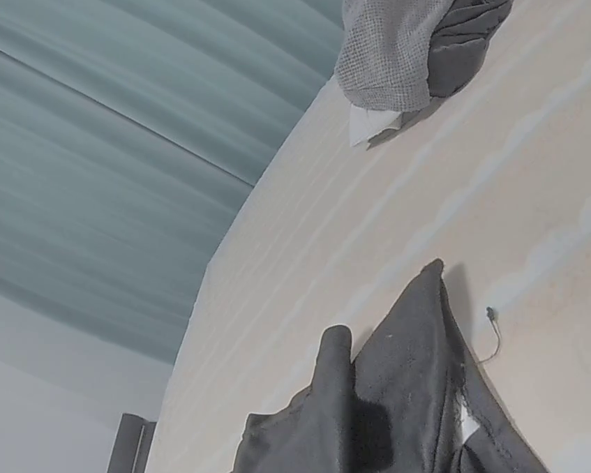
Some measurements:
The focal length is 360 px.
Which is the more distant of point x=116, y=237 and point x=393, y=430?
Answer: Probably point x=116, y=237.
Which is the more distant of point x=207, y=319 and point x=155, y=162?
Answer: Probably point x=155, y=162.
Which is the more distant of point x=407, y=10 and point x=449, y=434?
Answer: Probably point x=407, y=10.
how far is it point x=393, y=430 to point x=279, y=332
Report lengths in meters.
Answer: Best guess: 0.233 m.
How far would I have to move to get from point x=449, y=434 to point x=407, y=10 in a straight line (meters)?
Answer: Looks like 0.311 m.
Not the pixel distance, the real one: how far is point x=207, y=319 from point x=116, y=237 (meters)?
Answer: Somewhere around 1.386 m.
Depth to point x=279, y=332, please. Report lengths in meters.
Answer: That's 0.352 m.
